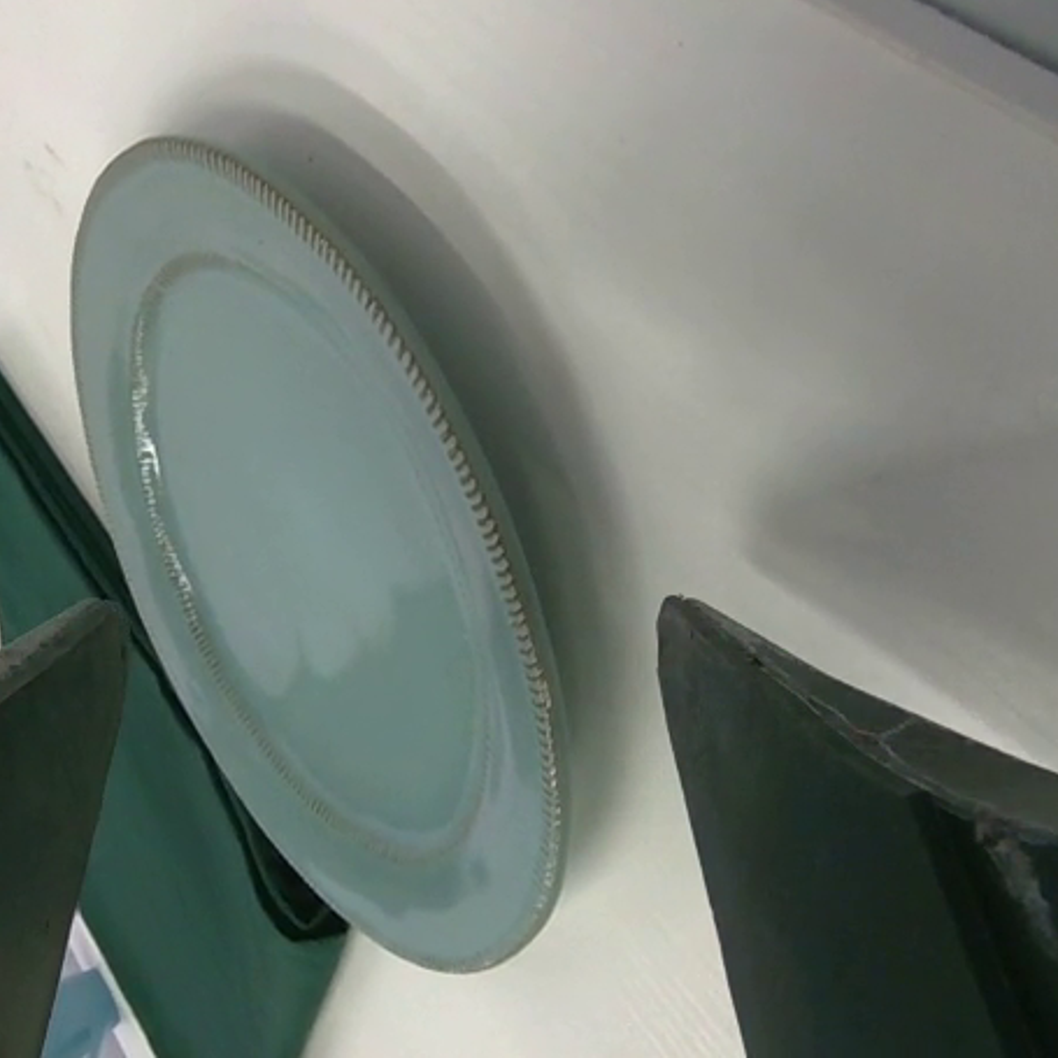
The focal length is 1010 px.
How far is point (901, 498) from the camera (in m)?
0.13
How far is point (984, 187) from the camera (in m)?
0.11
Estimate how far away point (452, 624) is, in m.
0.22
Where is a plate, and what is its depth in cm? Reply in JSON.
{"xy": [303, 510], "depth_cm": 26.0}
